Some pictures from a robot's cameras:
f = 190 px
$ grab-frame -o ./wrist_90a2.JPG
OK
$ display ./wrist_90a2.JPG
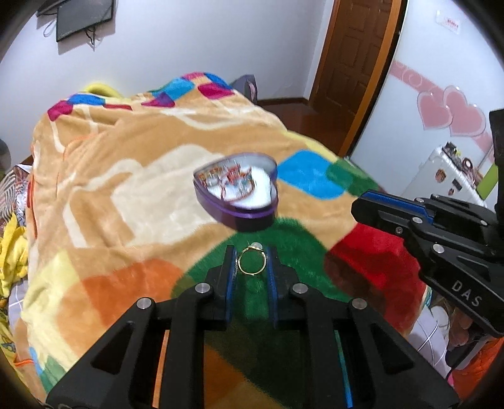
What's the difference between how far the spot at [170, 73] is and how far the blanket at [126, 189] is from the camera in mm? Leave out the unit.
833

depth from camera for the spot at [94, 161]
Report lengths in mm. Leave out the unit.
224

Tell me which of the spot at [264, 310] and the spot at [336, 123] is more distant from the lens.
spot at [336, 123]

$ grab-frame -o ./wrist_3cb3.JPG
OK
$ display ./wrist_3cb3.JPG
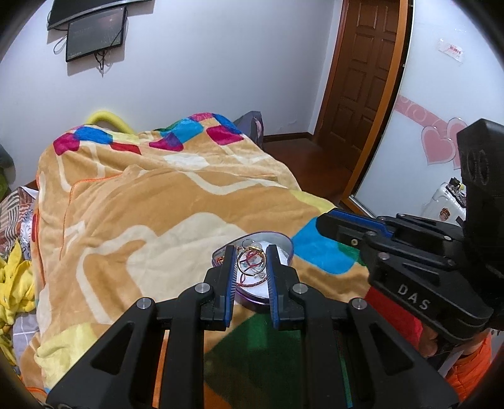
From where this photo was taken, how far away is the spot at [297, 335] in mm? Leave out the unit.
166

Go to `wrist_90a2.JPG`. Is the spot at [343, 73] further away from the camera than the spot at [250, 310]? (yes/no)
Yes

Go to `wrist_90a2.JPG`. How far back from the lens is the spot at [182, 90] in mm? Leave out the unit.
576

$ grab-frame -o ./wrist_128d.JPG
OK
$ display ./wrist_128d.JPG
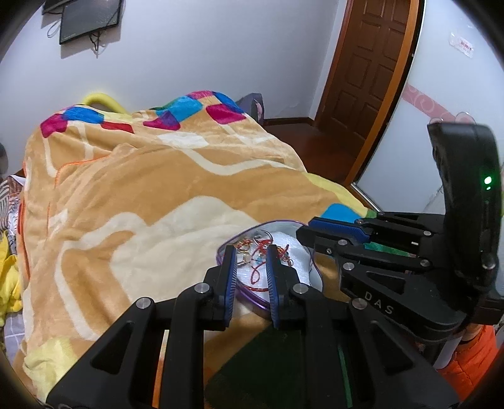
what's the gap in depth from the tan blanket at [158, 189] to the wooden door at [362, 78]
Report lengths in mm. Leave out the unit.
1048

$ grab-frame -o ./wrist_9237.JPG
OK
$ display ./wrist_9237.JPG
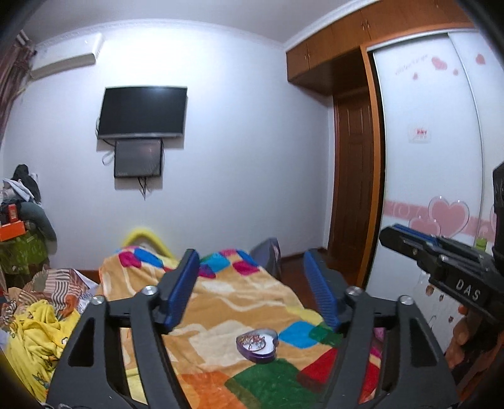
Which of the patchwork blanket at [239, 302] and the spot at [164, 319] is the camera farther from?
patchwork blanket at [239, 302]

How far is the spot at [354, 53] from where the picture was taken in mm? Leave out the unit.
1026

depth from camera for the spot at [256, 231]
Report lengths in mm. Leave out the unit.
1858

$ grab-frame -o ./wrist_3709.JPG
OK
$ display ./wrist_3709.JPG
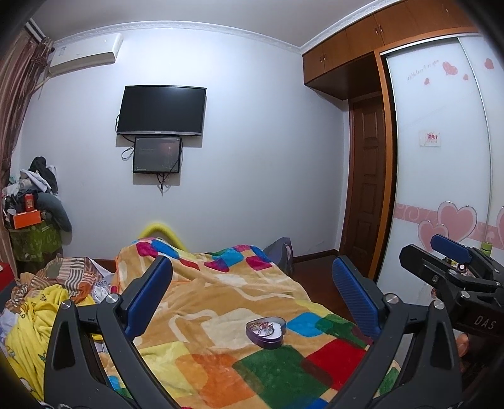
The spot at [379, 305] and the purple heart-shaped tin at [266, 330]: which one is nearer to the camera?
spot at [379, 305]

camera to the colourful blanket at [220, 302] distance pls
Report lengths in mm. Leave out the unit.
509

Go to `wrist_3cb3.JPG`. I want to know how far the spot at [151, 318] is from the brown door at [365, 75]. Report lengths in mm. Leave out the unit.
1986

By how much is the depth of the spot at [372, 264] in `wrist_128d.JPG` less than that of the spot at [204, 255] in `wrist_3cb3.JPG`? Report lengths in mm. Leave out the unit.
146

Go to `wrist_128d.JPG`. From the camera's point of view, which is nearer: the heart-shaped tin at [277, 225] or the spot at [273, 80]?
heart-shaped tin at [277, 225]

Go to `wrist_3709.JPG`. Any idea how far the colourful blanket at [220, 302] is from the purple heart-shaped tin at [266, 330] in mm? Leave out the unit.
170

